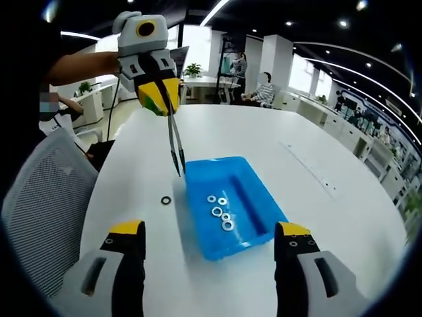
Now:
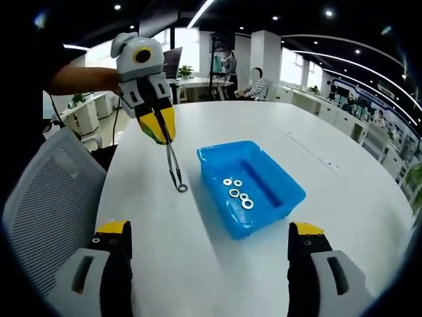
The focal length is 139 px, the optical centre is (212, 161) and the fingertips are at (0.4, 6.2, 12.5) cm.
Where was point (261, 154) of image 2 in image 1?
[251, 172]
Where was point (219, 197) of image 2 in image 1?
[201, 215]
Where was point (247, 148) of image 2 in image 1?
[238, 164]
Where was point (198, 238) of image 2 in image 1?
[174, 254]
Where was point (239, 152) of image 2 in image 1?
[229, 168]
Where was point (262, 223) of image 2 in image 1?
[239, 248]
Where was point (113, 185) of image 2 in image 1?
[102, 192]
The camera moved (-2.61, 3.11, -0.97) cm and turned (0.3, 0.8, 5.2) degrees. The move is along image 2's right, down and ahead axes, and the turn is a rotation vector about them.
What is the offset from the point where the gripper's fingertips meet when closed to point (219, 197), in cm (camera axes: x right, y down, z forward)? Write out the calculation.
In image 1: (201, 215)
Lens distortion: too large to triangulate
Depth: about 18.6 cm
Right of the camera: about 1.1 cm
Down from the camera: about 4.9 cm
Offset = (right, down, depth) - fingertips = (1.1, 4.9, 18.6) - (0.4, 6.2, 12.5) = (0.7, -1.3, 6.1) cm
Would the fingertips close on that exact spot? no
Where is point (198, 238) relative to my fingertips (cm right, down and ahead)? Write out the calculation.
In image 1: (174, 254)
Lens distortion: too large to triangulate
Depth: about 17.2 cm
Right of the camera: about -1.8 cm
Down from the camera: about 10.7 cm
Offset = (right, down, depth) - fingertips = (-1.8, 10.7, 17.2) - (0.4, 6.2, 12.5) = (-2.2, 4.5, 4.7) cm
Would the fingertips close on that exact spot? no
